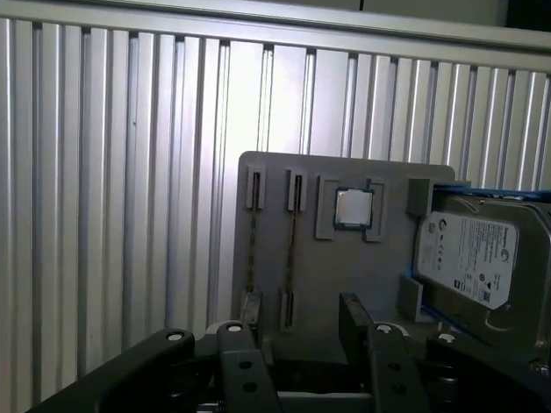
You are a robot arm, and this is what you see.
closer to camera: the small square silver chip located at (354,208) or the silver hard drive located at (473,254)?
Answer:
The silver hard drive
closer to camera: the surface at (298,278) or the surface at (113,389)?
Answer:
The surface at (113,389)
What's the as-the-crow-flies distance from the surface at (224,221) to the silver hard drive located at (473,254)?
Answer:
20.5 centimeters
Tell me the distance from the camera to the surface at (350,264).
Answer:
32.6 centimeters
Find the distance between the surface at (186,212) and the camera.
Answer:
31.9 centimeters
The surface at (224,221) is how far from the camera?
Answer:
32.1 centimeters
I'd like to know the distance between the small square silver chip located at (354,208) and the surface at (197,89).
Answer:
17.5 centimeters
